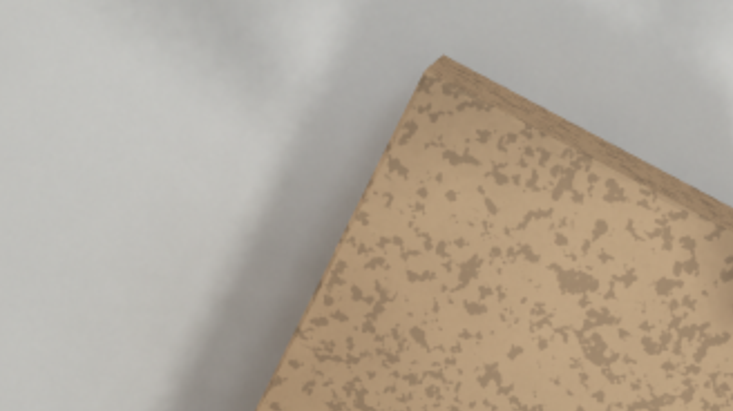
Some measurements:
From the lens, the box at (497,387) is about 18.6 centimetres away.
Between the spot at pixel (553,300) and the spot at pixel (363,119), the greater distance from the camera belongs to the spot at pixel (363,119).
In this image, the spot at pixel (570,54) is behind the spot at pixel (445,387) by roughly 4.1 centimetres.
The range from the camera to the spot at pixel (115,235) is 25.4 centimetres.
Measured from the camera, the spot at pixel (45,331) is 26.2 centimetres away.
The direct distance between the box at (497,387) and the spot at pixel (570,54) works out to 8.8 centimetres.
